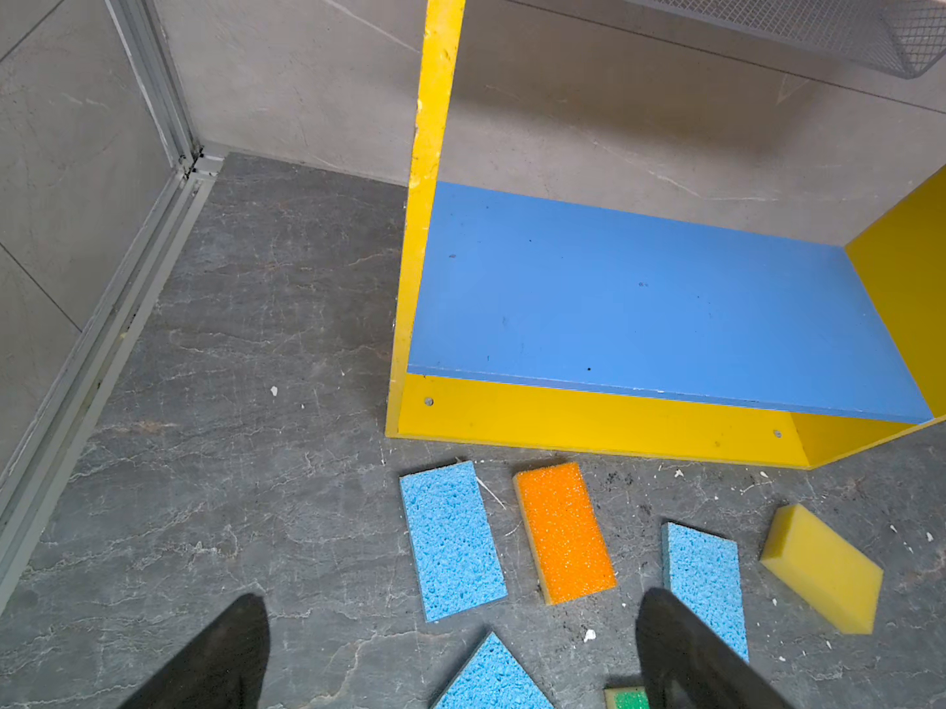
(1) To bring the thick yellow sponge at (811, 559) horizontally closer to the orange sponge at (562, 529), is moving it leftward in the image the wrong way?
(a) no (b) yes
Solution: a
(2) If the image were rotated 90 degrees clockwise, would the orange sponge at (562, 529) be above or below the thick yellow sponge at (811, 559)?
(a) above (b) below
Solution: a
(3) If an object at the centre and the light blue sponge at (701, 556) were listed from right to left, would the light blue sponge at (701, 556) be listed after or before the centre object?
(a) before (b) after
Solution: a
